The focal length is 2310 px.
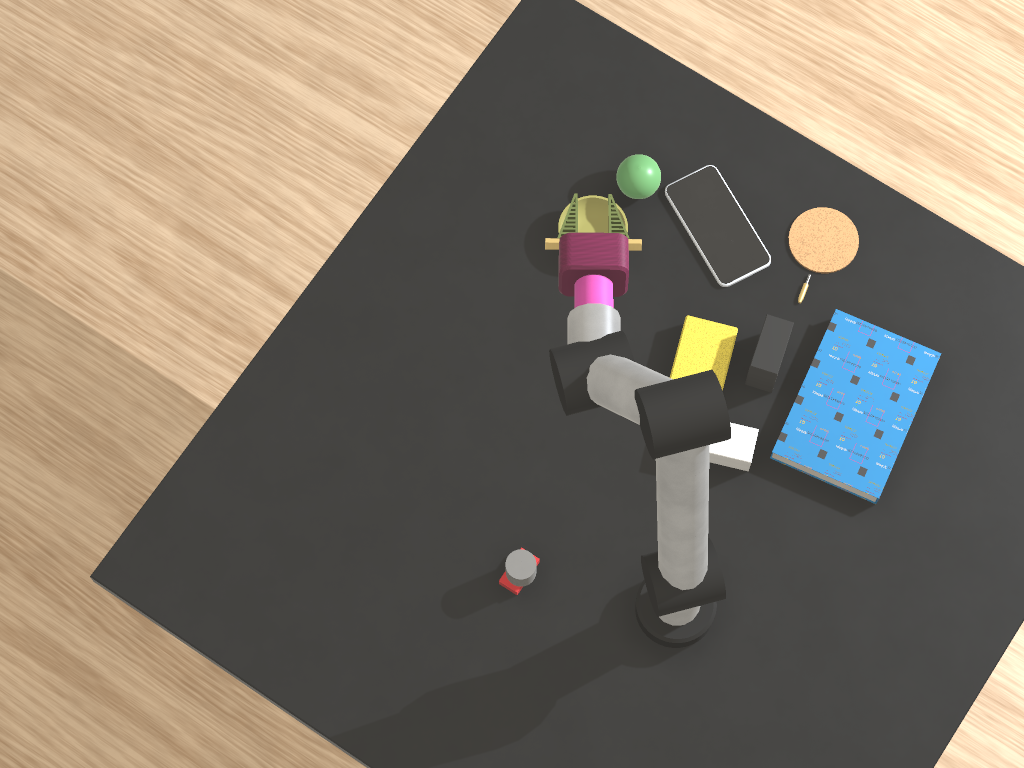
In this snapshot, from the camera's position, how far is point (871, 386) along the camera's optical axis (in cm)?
284.4

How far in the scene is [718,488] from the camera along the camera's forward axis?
2831mm

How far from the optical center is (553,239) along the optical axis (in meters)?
2.525

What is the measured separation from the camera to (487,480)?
2837 millimetres

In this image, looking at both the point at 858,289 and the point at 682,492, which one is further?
the point at 858,289

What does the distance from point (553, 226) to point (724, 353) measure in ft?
0.917

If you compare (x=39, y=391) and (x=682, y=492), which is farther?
(x=39, y=391)

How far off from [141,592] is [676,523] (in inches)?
28.09

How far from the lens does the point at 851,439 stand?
9.260 ft

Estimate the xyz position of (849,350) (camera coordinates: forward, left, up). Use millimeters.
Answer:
(2859, -417, 41)

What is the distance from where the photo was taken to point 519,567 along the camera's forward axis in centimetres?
274.9

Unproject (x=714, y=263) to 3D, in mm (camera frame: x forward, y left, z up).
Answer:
(2918, -255, 152)

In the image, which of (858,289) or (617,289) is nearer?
(617,289)

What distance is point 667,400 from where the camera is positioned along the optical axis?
228.6 centimetres

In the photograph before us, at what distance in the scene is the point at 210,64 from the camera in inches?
150.93

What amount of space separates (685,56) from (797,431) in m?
1.173

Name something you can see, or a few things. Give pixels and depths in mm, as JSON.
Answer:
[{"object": "ball", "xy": [638, 176], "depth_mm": 2906}, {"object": "box", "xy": [769, 353], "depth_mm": 2812}]

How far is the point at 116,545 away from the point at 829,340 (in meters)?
0.911
